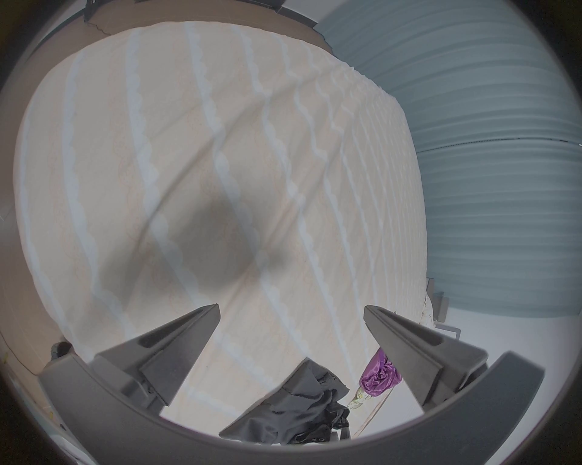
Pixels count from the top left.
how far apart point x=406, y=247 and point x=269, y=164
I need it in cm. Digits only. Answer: 61.6
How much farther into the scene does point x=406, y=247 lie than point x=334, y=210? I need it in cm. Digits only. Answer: 28.7
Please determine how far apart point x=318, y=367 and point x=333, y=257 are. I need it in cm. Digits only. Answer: 21.0
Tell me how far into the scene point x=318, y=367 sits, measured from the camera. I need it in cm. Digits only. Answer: 23.3
